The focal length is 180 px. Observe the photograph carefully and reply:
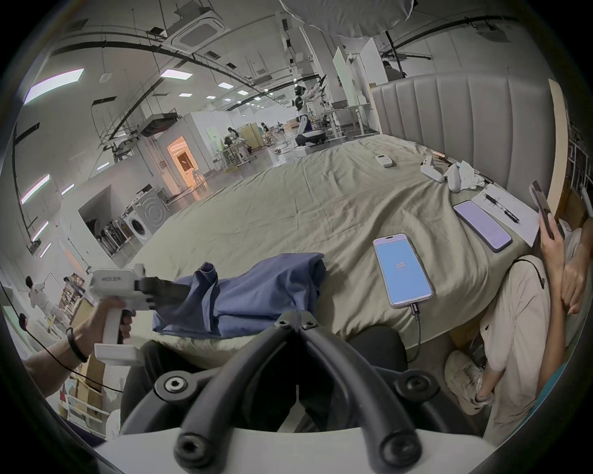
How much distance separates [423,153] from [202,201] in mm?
1410

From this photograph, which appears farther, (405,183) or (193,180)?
(193,180)

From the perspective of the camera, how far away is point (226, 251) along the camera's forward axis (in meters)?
0.498

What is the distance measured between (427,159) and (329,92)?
5.725 metres

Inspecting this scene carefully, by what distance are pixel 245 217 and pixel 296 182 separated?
271 millimetres

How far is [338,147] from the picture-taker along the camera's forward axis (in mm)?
1007

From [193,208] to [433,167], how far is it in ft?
4.545

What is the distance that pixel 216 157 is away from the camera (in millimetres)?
6243

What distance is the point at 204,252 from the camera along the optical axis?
1.781 ft

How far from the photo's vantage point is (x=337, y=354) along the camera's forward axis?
6.2 cm

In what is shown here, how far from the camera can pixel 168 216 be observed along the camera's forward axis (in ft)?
8.349

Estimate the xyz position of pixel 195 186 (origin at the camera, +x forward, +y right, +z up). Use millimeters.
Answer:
(5919, -3921, 1980)

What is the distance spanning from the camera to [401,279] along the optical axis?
24.5 cm

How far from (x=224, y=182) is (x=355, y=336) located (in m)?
4.850

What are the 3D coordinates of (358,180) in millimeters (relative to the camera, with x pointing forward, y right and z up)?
(567, 216, 199)

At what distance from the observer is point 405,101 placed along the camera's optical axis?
1.865 ft

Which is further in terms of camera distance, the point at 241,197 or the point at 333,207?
the point at 241,197

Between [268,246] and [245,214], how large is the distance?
0.279m

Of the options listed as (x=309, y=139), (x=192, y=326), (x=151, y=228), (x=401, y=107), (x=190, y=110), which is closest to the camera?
(x=192, y=326)

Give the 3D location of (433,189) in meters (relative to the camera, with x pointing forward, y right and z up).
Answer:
(0.387, 0.387, 0.135)

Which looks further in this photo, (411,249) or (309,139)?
(309,139)

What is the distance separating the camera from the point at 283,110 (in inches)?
234.78

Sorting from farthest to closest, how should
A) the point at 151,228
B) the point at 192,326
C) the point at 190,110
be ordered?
the point at 190,110, the point at 151,228, the point at 192,326
